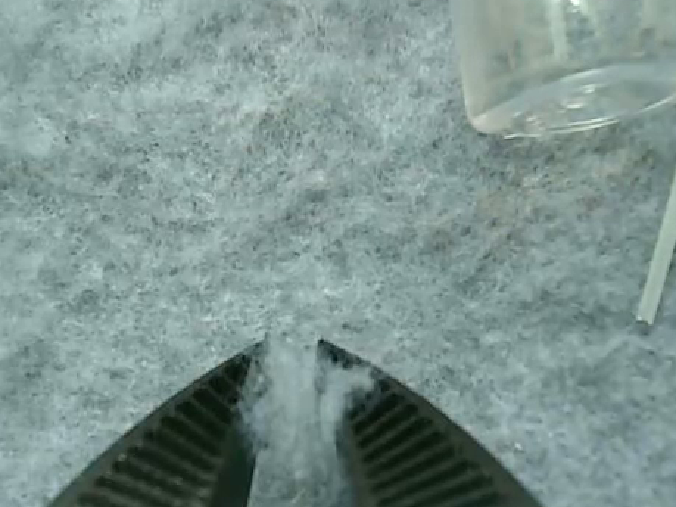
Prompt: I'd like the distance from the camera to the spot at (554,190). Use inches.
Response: 5.4

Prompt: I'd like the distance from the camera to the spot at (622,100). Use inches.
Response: 5.2

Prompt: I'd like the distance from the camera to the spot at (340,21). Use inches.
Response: 5.6

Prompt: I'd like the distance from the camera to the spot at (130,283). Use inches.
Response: 5.5

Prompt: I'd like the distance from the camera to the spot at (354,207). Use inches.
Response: 5.4

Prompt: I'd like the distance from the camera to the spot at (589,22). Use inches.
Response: 4.2

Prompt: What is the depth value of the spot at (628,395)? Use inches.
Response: 5.2

